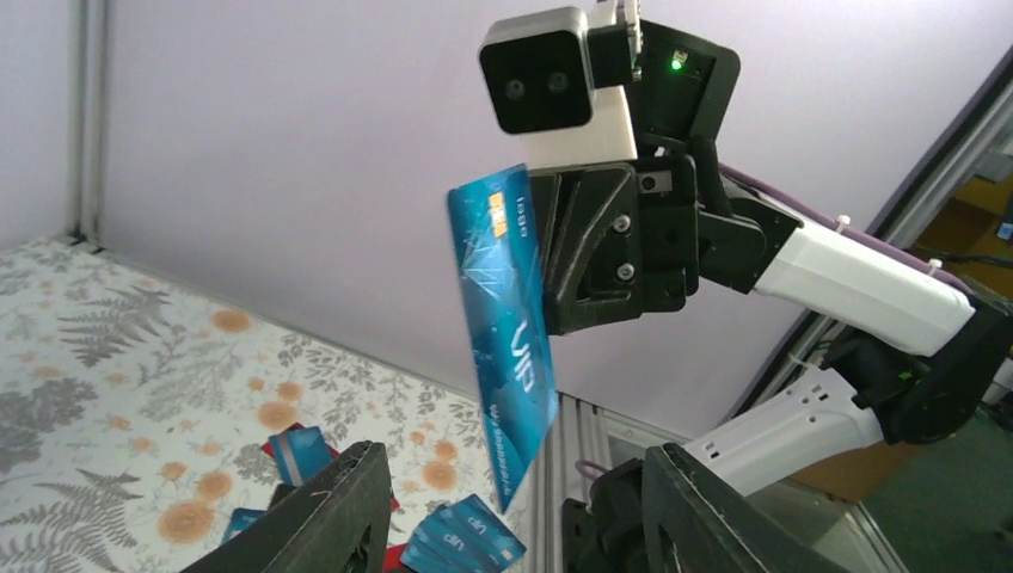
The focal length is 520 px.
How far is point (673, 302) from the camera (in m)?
0.230
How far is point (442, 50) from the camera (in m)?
0.613
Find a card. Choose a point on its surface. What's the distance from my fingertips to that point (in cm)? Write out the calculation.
Where the fingertips would meet: at (518, 471), depth: about 9.5 cm
Card: at (493, 232), depth: about 12.7 cm
Forward = object depth - fingertip depth = 12.7 - 9.5 = 3.2 cm
Right of the fingertips: about -0.5 cm
Down from the fingertips: about -4.7 cm
Total distance = sqrt(forward^2 + right^2 + down^2) = sqrt(3.2^2 + (-0.5)^2 + (-4.7)^2) = 5.7 cm
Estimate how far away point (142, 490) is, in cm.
45.2
